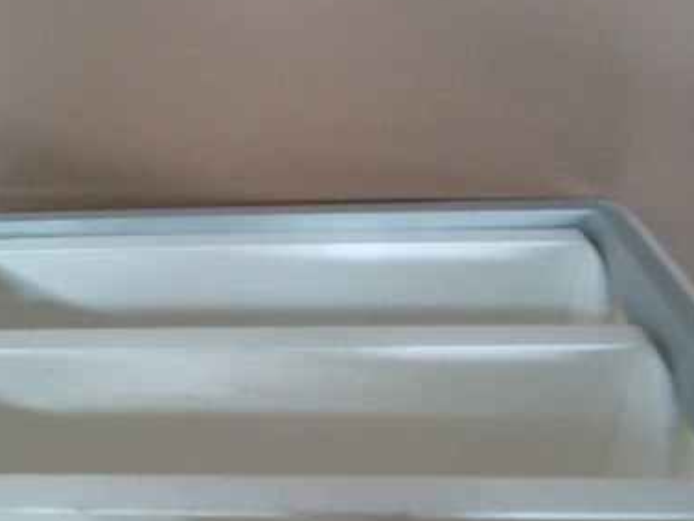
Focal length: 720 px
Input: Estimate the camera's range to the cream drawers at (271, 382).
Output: The z-distance from the camera to the cream drawers at (271, 382) is 9.0in.
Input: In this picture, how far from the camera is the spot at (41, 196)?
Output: From the lens, the spot at (41, 196) is about 11.7in away.
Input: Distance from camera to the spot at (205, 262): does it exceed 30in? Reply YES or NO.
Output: NO.
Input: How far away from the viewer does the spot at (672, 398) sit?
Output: In this image, the depth of the spot at (672, 398) is roughly 8.4in.
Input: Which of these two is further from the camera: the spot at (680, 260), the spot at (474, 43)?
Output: Given the spot at (680, 260) and the spot at (474, 43), the farther one from the lens is the spot at (680, 260).
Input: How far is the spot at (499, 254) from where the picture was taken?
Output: The camera is separated from the spot at (499, 254) by 11.2in.
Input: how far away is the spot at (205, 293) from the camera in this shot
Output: Along the camera's viewing axis, the spot at (205, 293) is 11.5in out.
